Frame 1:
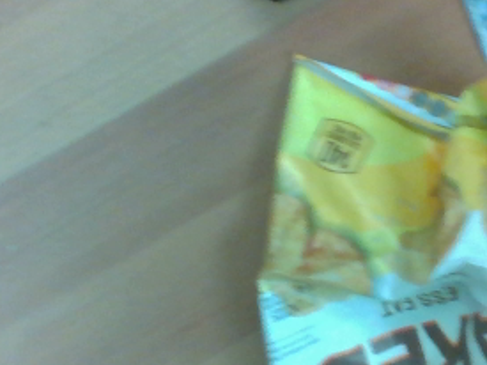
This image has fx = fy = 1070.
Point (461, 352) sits 32.1 centimetres from the camera.
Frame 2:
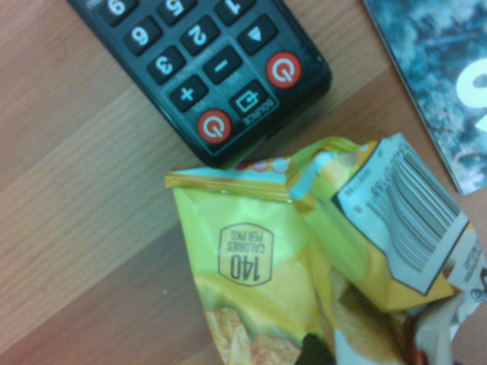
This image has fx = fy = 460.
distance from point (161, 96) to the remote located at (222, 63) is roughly 1.7 centimetres
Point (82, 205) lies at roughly 13.8 centimetres from the camera.
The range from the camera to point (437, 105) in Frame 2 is 12.2 centimetres.
